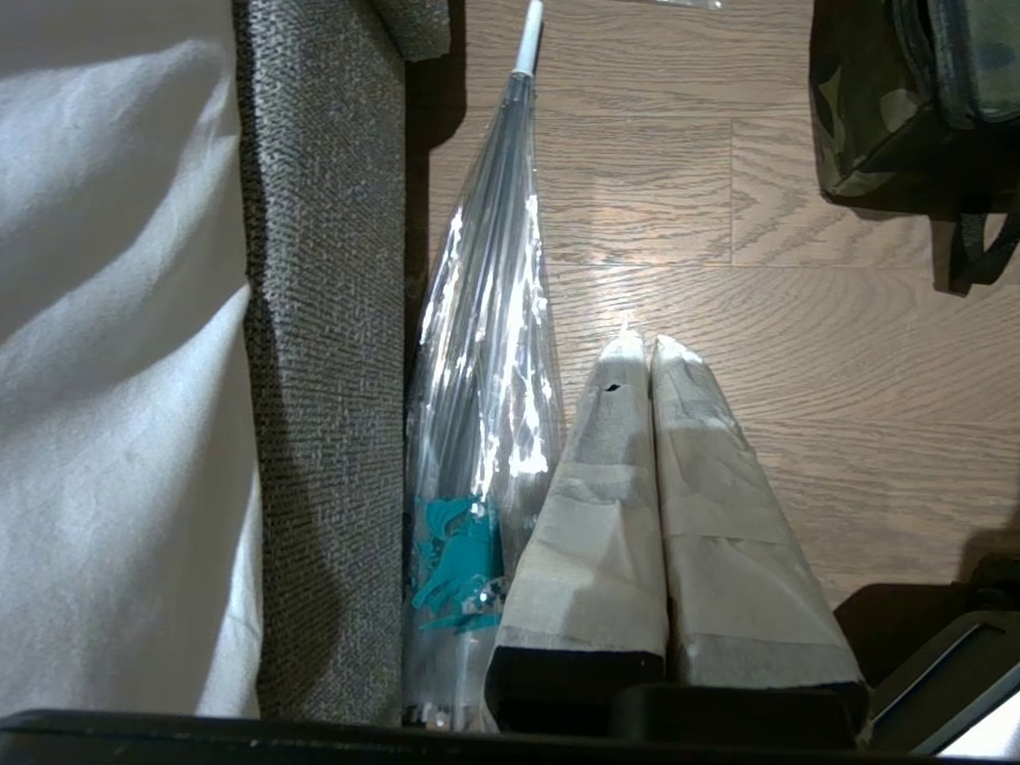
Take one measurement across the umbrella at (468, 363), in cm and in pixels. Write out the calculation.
Real size ≈ 11.1 cm
Opposite edges: (416, 363), (554, 365)
Size in the image = √((554 − 416)² + (365 − 363)²) = 138 px
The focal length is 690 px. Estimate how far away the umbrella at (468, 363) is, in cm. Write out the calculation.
Distance = focal length × real size / size in the image = 690 × 11.1 / 138 = 55.5 cm
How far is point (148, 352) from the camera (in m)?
0.21
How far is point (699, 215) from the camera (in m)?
0.59
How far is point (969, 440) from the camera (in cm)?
58.4
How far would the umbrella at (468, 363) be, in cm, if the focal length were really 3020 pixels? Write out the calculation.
Distance = focal length × real size / size in the image = 3020 × 11.1 / 138 = 242.9 cm
